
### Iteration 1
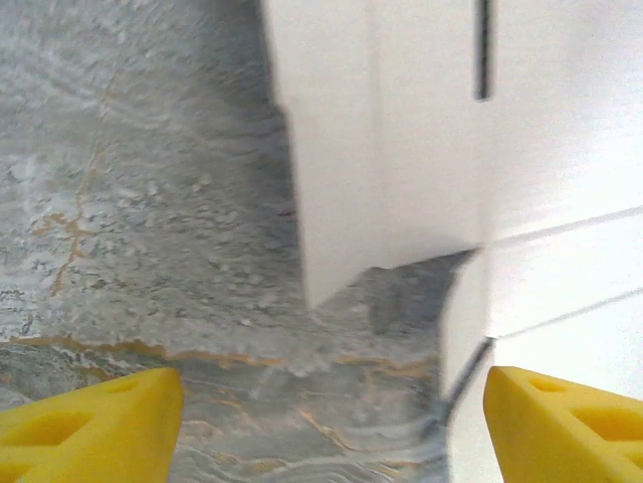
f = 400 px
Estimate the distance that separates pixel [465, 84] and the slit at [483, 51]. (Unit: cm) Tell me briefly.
Looks like 1.4 cm.

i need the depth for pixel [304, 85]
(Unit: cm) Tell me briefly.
Depth: 11.7 cm.


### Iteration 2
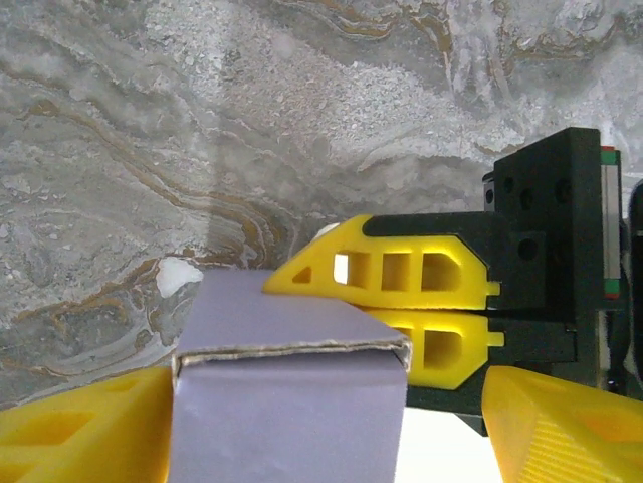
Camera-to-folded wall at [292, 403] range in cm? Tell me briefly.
About 6.5 cm.

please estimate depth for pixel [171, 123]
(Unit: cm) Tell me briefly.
Its depth is about 18.5 cm.

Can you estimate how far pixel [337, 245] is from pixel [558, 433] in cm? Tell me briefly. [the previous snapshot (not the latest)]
approx 7.8 cm

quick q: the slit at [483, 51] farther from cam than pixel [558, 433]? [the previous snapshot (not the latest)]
Yes

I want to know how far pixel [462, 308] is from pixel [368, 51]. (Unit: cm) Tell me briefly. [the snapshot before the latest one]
Approximately 9.6 cm.

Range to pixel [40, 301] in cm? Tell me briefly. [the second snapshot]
17.2 cm or so.

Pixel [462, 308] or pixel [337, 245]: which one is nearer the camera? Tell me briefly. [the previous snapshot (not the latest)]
Pixel [337, 245], it seems.

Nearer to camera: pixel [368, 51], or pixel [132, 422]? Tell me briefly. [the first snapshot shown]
That would be pixel [132, 422].

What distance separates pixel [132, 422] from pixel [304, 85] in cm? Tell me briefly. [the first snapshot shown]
About 9.6 cm, straight-line.

